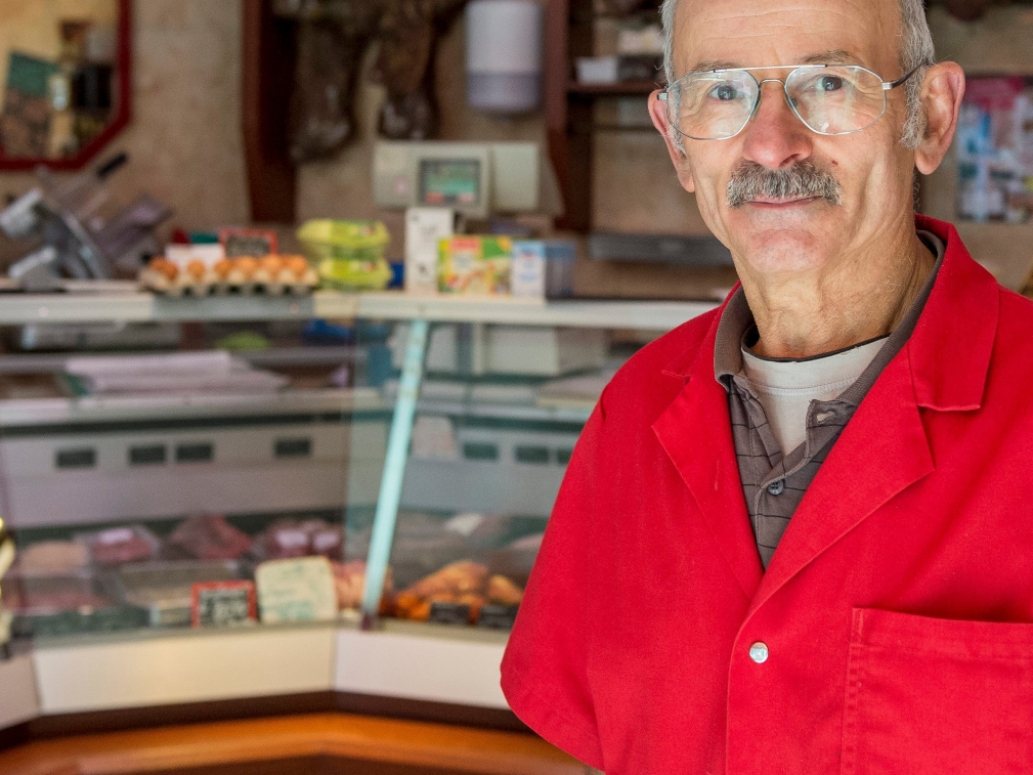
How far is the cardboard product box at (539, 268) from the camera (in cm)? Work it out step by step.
Edges: (511, 268), (574, 268)
Actual size ~ 13.7 cm
Size in pixels = 574 - 511 = 63 px
Focal length ~ 1580 px
Distance from the camera = focal length * actual size / size in pixels = 1580 * 13.7 / 63 = 343.6 cm
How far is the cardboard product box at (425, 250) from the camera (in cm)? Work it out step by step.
Edges: (429, 206), (427, 294)
Actual size ~ 20.5 cm
Size in pixels = sqrt((429 - 427)**2 + (294 - 206)**2) = 88 px
Distance from the camera = focal length * actual size / size in pixels = 1580 * 20.5 / 88 = 368.1 cm
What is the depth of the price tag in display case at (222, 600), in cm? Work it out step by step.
Edges: (190, 604), (255, 604)
Actual size ~ 13.0 cm
Size in pixels = 255 - 190 = 65 px
Distance from the camera = focal length * actual size / size in pixels = 1580 * 13.0 / 65 = 316.0 cm
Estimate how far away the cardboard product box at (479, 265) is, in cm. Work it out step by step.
Edges: (437, 263), (512, 263)
Actual size ~ 16.4 cm
Size in pixels = 512 - 437 = 75 px
Distance from the camera = focal length * actual size / size in pixels = 1580 * 16.4 / 75 = 345.5 cm
